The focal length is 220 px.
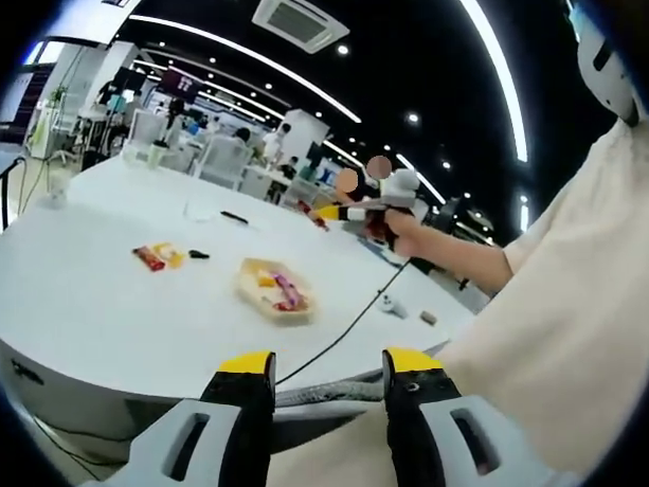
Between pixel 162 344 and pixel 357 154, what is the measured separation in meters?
5.90

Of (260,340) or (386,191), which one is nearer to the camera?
(260,340)

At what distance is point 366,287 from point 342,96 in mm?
4373

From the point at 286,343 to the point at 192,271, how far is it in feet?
0.81

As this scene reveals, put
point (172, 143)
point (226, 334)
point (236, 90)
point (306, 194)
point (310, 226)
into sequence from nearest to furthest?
point (226, 334) < point (310, 226) < point (172, 143) < point (306, 194) < point (236, 90)

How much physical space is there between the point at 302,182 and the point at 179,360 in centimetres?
335.8

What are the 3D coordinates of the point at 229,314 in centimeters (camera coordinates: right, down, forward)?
(-17.5, 13.0, 37.2)

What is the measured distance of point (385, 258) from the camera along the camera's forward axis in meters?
1.61

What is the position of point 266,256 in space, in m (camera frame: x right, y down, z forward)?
(-0.179, 0.040, 0.677)

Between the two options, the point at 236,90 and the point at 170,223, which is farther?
the point at 236,90

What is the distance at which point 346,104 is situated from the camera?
404.3 centimetres

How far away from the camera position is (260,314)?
42.2 centimetres

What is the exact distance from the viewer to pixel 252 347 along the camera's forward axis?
0.33 meters

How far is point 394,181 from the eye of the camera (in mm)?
390

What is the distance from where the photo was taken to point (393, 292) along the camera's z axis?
0.97 metres

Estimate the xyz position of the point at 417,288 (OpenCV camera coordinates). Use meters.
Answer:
(0.568, 0.273, 1.272)

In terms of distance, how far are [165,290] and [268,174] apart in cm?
320.1

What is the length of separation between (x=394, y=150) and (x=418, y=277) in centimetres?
425.2

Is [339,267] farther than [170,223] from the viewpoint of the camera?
Yes

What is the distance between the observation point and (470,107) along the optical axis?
2.19 meters

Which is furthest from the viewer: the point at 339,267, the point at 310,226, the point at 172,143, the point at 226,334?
the point at 172,143

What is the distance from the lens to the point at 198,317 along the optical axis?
32.3 cm

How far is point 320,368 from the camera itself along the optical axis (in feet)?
1.18
